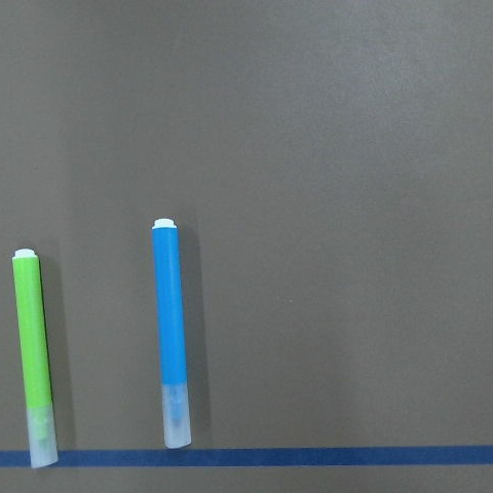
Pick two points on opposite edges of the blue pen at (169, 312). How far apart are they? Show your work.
Physical size: about 13.4 cm
Opposite edges: (164, 218), (178, 447)
Apparent size = sqrt((178 - 164)^2 + (447 - 218)^2) = 229 px
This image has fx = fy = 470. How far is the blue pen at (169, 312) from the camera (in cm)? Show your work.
Depth = focal length * physical size / apparent size = 470 * 13.4 / 229 = 27.5 cm
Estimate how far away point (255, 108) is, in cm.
29.8
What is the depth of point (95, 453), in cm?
29.2
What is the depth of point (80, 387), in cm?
29.8
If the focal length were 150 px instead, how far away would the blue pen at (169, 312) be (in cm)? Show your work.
Depth = focal length * physical size / apparent size = 150 * 13.4 / 229 = 8.8 cm
